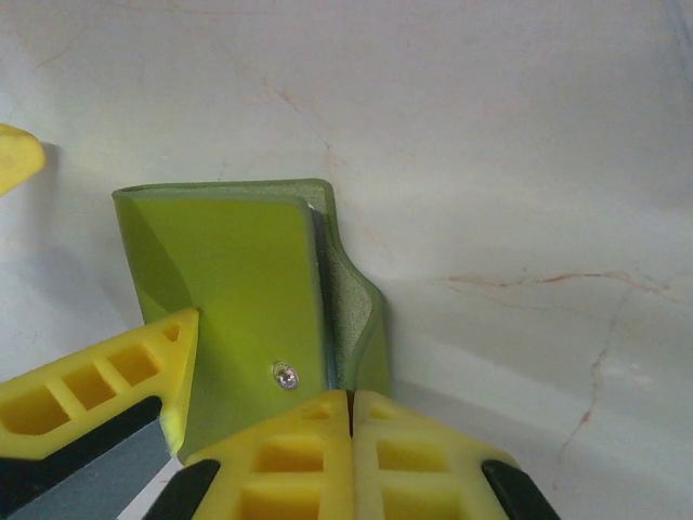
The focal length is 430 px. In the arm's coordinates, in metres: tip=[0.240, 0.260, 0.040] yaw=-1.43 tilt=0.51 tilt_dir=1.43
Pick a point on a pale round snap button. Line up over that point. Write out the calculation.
Pale round snap button: at (285, 375)
Where the gripper would land: (385, 369)
Gap right in the image ≈ -0.027 m
Gap up in the image ≈ -0.007 m
Image right, in the arm's axes = (cos(yaw), sin(yaw)) = (cos(-1.43), sin(-1.43)) = (0.140, -0.990)
Image up, in the arm's axes = (-sin(yaw), cos(yaw)) = (0.990, 0.140)
Move = gap right × image right + gap up × image up = -0.027 × (0.140, -0.990) + (-0.007) × (0.990, 0.140) = (-0.011, 0.026) m
New position = tip + move = (0.240, 0.260) + (-0.011, 0.026) = (0.229, 0.286) m
Distance to move = √((-0.011)² + 0.026²) = 0.028 m
Lined up to begin with (within 0.02 m)? 0.028 ≥ 0.02, so no
